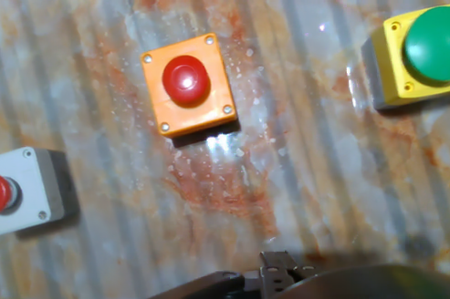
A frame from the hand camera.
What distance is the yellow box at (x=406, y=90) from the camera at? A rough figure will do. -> The camera is separated from the yellow box at (x=406, y=90) by 36 cm.
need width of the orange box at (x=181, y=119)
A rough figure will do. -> The true width of the orange box at (x=181, y=119) is 7 cm.
